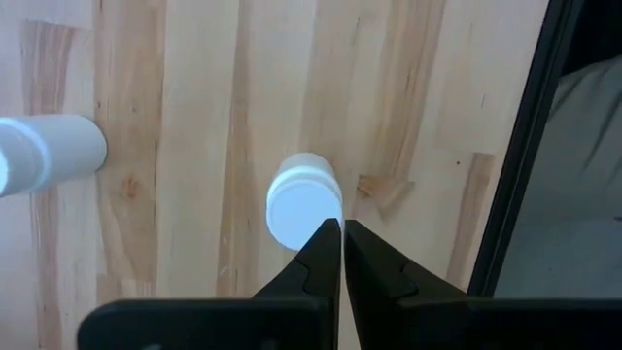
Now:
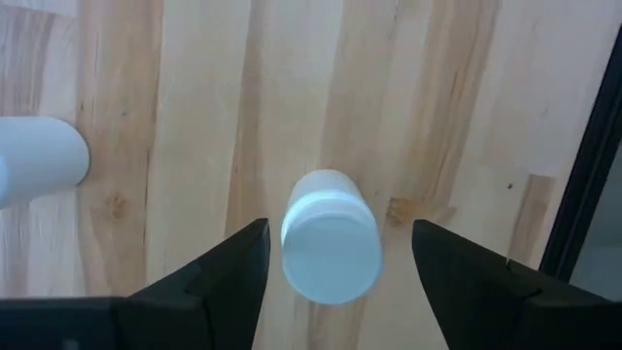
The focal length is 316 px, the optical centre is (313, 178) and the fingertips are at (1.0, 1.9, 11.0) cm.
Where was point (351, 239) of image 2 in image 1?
[318, 201]
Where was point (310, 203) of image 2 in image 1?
[289, 175]
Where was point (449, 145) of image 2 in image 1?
[406, 130]
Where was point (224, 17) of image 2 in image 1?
[216, 28]
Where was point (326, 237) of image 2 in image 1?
[300, 200]
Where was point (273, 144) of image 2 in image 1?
[260, 132]
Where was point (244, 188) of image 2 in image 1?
[237, 169]
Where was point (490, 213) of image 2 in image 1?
[442, 186]
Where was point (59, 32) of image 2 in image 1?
[78, 44]
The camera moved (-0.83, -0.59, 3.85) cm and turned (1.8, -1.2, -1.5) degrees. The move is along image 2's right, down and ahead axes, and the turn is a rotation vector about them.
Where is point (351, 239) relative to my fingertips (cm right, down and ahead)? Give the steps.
Same point in image 1: (318, 201)
Lens distortion: small
Corrected for the turn = (318, 201) rotated by (-1.8, 1.2, 1.5) degrees = (324, 211)
Shift in y = 211 - 239 = -28 px
Pixels from centre = 211 - 178 = 33 px
Depth = (focal length × move down - pixels from centre × move ahead) / shift = (316 × (-0.59) - 33 × 3.85) / (-28) = (-186.44 - 127.05) / (-28) = -313.49 / (-28) = 11.2 cm
Right of the camera = (x - centre x) × depth / focal length = (351 - 313) × 11.2 / 316 = 1.3 cm
Down from the camera = (y - centre y) × depth / focal length = (239 - 178) × 11.2 / 316 = 2.2 cm
Offset = (right, down, depth) - fingertips = (1.3, 2.2, 11.2) - (1.0, 1.9, 11.0) = (0.3, 0.3, 0.2) cm
Between the fingers? yes
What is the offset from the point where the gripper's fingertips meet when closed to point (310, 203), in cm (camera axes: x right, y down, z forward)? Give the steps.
Same point in image 1: (289, 175)
Lens distortion: small
Corrected for the turn = (289, 175) rotated by (-1.8, 1.2, 1.5) degrees = (296, 184)
Shift in y = 184 - 203 = -19 px
Pixels from centre = 184 - 178 = 6 px
Depth = (focal length × move down - pixels from centre × move ahead) / shift = (316 × (-0.59) - 6 × 3.85) / (-19) = (-186.44 - 23.1) / (-19) = -209.54 / (-19) = 11.0 cm
Right of the camera = (x - centre x) × depth / focal length = (310 - 313) × 11.0 / 316 = -0.1 cm
Down from the camera = (y - centre y) × depth / focal length = (203 - 178) × 11.0 / 316 = 0.9 cm
Offset = (right, down, depth) - fingertips = (-0.1, 0.9, 11.0) - (1.0, 1.9, 11.0) = (-1.1, -1.0, 0.0) cm
Between the fingers? yes
